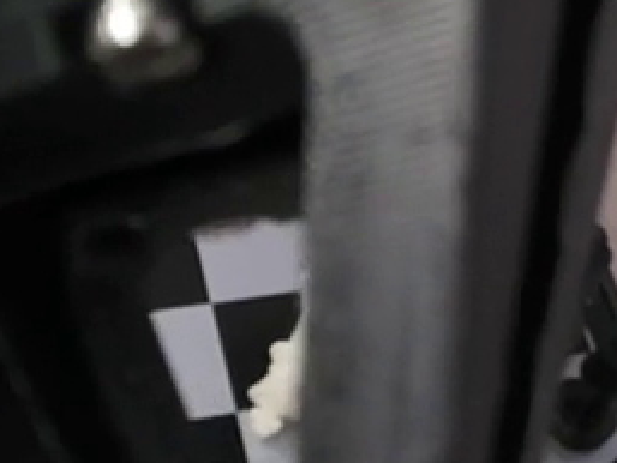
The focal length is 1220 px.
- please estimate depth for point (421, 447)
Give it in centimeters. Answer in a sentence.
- The z-distance from the camera to point (421, 447) is 6.8 centimeters.
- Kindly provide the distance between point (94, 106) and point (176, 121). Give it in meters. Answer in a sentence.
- Going straight from point (94, 106) to point (176, 121) covers 0.006 meters.
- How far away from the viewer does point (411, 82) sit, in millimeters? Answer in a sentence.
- Along the camera's viewing axis, point (411, 82) is 64 millimeters out.
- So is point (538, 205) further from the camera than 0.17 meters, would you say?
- No.
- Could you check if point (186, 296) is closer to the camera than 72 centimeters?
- Yes.
